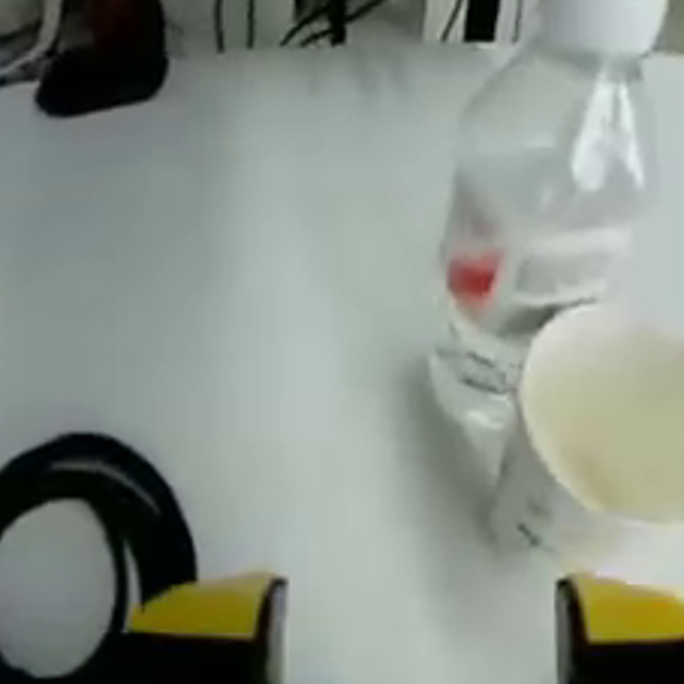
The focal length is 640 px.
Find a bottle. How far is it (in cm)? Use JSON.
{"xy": [549, 188], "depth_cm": 16.3}
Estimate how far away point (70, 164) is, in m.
0.347
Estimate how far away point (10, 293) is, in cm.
27.3
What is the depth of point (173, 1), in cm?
163.2
